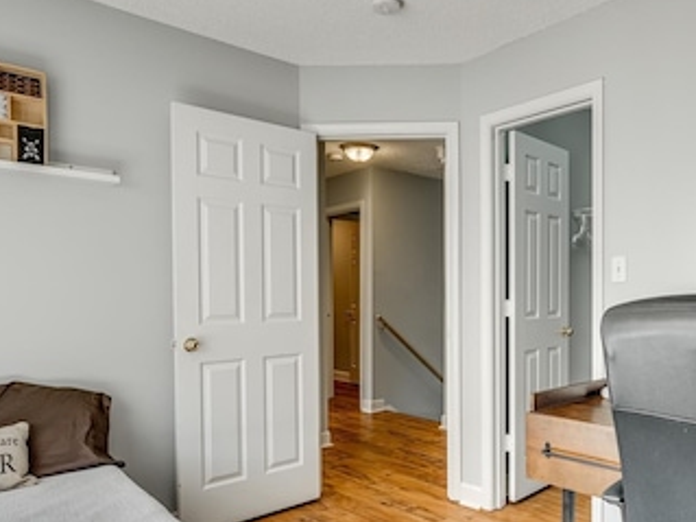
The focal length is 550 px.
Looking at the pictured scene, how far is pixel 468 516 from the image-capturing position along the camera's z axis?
9.08ft

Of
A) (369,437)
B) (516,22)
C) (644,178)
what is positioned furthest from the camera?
(369,437)

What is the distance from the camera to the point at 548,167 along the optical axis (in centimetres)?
323

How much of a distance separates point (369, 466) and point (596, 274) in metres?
2.14

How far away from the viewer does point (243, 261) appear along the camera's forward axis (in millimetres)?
2930

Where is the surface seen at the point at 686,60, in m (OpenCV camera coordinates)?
(1.36, -0.80, 2.07)

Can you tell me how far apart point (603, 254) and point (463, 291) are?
88 cm

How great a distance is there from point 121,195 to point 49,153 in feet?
0.99

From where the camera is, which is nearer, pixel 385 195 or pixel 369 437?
pixel 369 437

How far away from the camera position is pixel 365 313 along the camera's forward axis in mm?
5385

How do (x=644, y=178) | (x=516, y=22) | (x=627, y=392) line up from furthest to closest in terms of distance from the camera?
(x=516, y=22) → (x=644, y=178) → (x=627, y=392)

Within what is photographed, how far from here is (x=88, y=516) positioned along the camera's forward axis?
170 centimetres

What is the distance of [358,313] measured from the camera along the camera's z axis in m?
5.89

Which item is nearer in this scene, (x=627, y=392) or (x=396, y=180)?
(x=627, y=392)

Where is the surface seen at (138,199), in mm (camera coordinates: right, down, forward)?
(-917, -266, 2768)

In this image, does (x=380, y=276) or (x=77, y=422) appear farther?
(x=380, y=276)

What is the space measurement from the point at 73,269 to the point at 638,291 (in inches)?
94.7

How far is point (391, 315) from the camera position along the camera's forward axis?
17.8 feet

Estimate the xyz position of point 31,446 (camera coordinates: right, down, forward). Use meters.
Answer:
(-1.10, 0.68, 2.19)

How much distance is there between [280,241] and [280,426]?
0.98 metres

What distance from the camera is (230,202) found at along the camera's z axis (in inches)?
114

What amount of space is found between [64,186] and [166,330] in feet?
2.46

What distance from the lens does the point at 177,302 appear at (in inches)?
109
